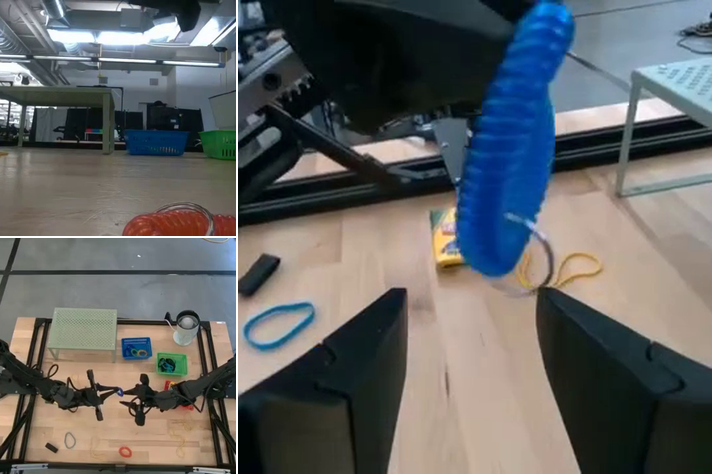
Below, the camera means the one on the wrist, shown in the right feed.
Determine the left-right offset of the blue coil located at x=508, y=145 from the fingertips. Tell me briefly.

Maybe 0.4 cm right.

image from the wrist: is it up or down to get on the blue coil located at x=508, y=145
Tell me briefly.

Nudge it up.

